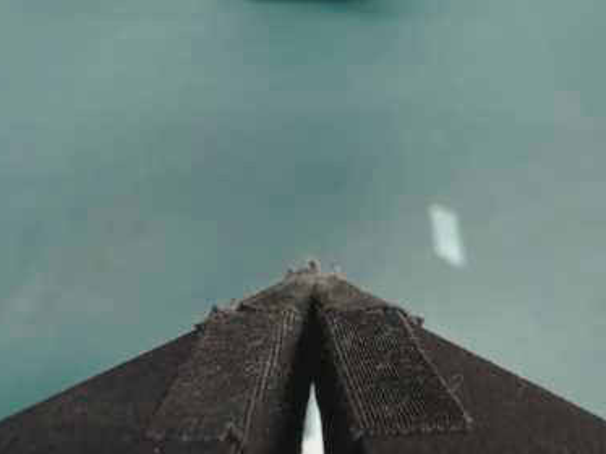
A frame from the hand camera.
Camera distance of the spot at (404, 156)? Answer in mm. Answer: 613 millimeters
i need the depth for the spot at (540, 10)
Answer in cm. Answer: 75.0 centimeters
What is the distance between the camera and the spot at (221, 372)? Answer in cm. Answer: 8.3 centimeters
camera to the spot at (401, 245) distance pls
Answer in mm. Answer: 554 millimeters
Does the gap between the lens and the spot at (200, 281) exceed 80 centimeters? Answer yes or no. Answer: no
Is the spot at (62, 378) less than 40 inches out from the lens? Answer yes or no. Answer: yes
